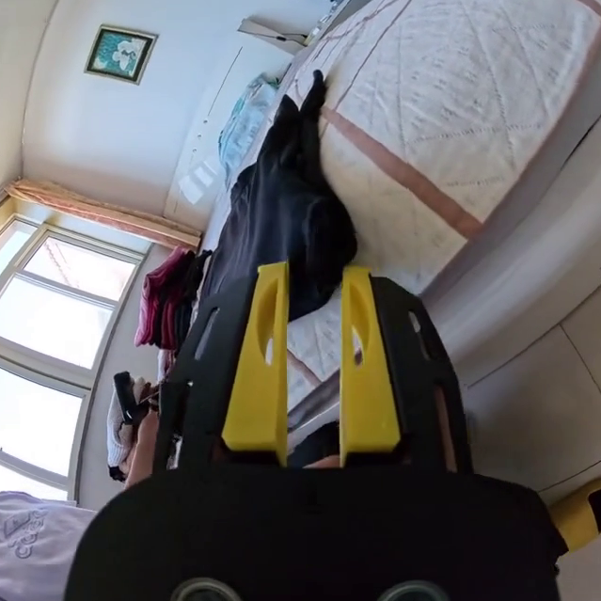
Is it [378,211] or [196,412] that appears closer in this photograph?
[196,412]

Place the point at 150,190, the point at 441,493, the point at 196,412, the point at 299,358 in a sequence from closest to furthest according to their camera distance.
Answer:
the point at 441,493 < the point at 196,412 < the point at 299,358 < the point at 150,190

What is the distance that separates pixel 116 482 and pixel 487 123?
1993 mm

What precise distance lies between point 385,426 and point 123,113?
9.888ft

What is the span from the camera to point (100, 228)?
7.597ft

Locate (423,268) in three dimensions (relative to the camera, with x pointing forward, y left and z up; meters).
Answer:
(0.159, -0.080, 0.021)

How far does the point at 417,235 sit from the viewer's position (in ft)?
0.508

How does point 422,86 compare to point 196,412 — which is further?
point 422,86

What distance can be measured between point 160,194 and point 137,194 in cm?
26.4

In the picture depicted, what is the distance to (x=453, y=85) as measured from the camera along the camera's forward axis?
0.106 m

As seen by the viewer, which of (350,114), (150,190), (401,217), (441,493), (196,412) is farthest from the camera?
(150,190)

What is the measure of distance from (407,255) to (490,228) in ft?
0.189

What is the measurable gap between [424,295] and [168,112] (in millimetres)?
2738

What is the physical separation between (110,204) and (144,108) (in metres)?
1.015

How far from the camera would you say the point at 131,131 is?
6.331 feet

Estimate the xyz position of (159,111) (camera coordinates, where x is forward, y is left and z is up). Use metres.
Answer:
(1.855, 1.316, 1.715)

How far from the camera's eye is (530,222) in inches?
5.52

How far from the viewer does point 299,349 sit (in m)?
0.248

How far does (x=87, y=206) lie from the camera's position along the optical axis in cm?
209.5

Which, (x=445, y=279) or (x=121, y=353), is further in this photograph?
(x=121, y=353)

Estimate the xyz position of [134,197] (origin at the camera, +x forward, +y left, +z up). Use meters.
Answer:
(2.393, 1.798, 1.100)

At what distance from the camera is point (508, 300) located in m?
0.173

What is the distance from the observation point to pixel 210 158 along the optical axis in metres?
2.224
